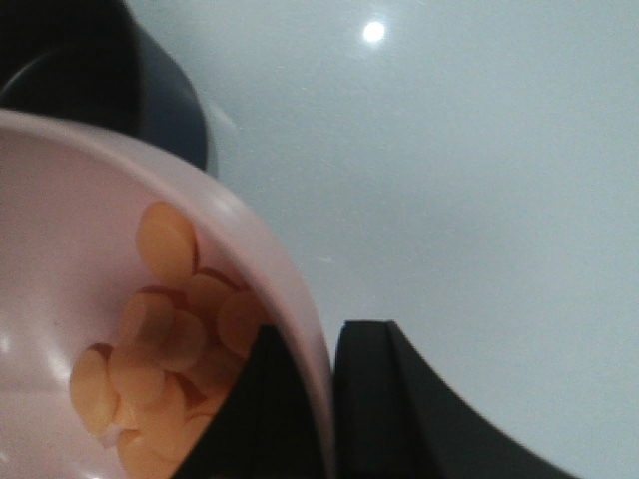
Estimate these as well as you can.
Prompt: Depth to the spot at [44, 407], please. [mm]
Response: Approximately 152 millimetres.

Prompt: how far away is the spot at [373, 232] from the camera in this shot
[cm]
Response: That's 27.0 centimetres.

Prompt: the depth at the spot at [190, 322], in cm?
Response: Around 14.9 centimetres.

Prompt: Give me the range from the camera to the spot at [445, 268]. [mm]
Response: Depth: 259 millimetres.

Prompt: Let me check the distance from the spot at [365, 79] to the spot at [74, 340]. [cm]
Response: It comes to 20.7 centimetres.

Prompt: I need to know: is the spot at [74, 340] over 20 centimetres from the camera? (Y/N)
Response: N

